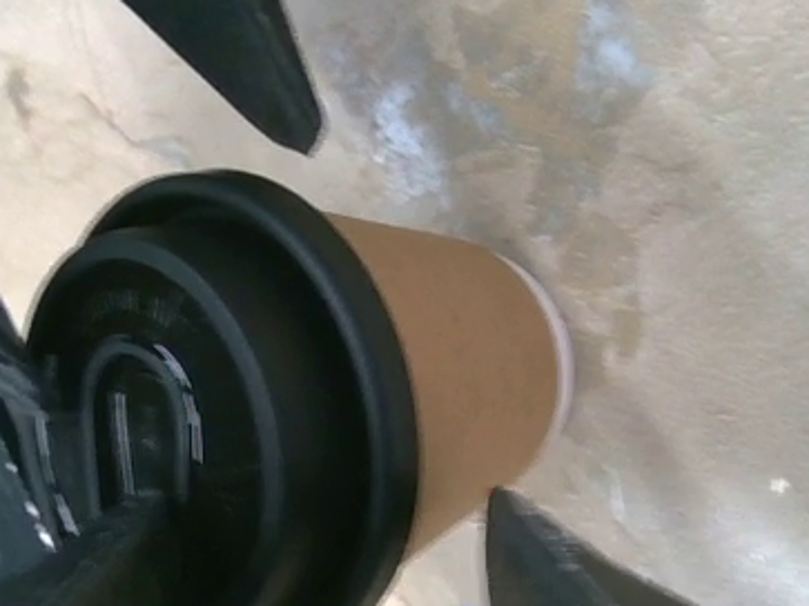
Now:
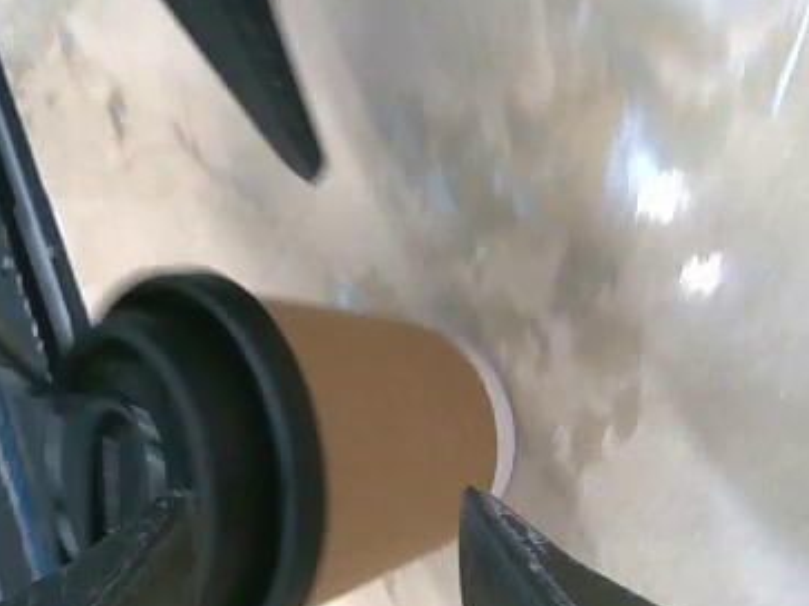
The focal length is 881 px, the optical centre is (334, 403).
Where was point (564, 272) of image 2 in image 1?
[540, 186]
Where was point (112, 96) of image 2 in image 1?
[11, 77]
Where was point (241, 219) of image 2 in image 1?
hidden
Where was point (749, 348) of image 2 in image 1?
[757, 235]
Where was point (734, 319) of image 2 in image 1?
[736, 206]
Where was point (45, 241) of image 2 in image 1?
out of view
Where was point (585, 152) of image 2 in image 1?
[548, 52]
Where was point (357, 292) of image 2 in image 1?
hidden
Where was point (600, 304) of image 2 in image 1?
[584, 213]
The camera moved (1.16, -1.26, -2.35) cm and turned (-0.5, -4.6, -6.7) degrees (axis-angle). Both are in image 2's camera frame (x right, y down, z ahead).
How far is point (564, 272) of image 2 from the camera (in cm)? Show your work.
In image 1: (540, 186)
Lens distortion: small
Without the rotation = (540, 186) rotated by (0.5, 4.6, 6.7) degrees = (642, 203)
Shift in x = 642 - 564 = 78 px
Pixels from centre = 642 - 334 = 308 px
Depth = (focal length · move right - pixels from centre · move ahead) / shift = (881 · 1.16 - 308 · (-2.35)) / 78 = (1021.96 - (-723.8)) / 78 = 1745.76 / 78 = 22.4 cm
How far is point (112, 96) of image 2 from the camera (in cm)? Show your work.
In image 1: (11, 77)
Lens distortion: small
Without the rotation = (11, 77) rotated by (0.5, 4.6, 6.7) degrees = (127, 45)
Shift in y = 45 - 96 = -51 px
Pixels from centre = 45 - 403 = -358 px
Depth = (focal length · move down - pixels from centre · move ahead) / shift = (881 · (-1.26) - (-358) · (-2.35)) / (-51) = (-1110.06 - 841.3) / (-51) = -1951.36 / (-51) = 38.3 cm
